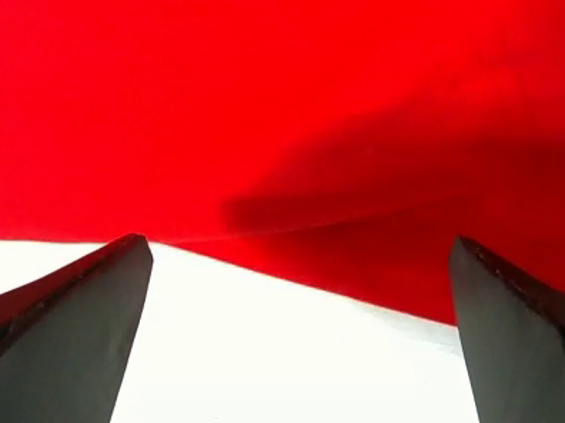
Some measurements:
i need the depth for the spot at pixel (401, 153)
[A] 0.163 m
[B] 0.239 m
A
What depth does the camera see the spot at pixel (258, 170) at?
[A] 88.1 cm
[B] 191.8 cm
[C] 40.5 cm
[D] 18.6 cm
D
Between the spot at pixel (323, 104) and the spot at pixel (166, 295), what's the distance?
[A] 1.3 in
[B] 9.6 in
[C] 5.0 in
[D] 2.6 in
C
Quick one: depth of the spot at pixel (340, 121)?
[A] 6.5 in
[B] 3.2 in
A
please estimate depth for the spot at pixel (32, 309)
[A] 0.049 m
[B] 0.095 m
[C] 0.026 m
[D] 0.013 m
B
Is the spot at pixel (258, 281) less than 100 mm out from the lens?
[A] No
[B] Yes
A
